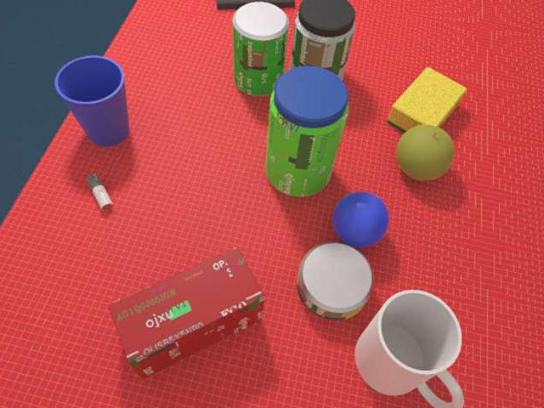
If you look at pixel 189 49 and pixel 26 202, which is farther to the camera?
pixel 189 49

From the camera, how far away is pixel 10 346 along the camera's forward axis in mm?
515

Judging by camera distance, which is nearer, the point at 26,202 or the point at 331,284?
the point at 331,284

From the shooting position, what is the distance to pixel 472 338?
54.3 cm

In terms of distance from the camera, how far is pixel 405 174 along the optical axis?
656 millimetres

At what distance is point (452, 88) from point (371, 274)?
32.4 cm

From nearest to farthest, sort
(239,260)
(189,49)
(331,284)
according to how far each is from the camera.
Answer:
(239,260)
(331,284)
(189,49)

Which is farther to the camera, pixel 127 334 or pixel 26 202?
pixel 26 202

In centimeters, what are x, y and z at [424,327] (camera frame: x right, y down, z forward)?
(16.0, 12.9, 50.4)

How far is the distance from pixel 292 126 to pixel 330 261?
0.512 ft

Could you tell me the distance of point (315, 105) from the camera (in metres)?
0.51

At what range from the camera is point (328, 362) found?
1.713 ft

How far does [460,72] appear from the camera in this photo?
2.508ft

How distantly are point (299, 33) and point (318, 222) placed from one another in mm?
254

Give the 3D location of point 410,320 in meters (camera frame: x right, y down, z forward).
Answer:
(0.148, 0.125, 0.516)

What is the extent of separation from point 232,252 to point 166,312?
0.287 feet

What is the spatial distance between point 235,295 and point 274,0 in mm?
540

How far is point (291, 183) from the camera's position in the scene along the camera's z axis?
0.60 meters

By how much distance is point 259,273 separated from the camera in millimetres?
571

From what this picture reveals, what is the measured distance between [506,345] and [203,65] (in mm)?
557

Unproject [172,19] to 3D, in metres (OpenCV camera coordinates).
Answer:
(-0.160, -0.296, 0.788)

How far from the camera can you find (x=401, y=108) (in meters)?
0.67

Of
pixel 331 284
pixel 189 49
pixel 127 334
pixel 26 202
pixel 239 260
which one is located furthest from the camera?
pixel 189 49
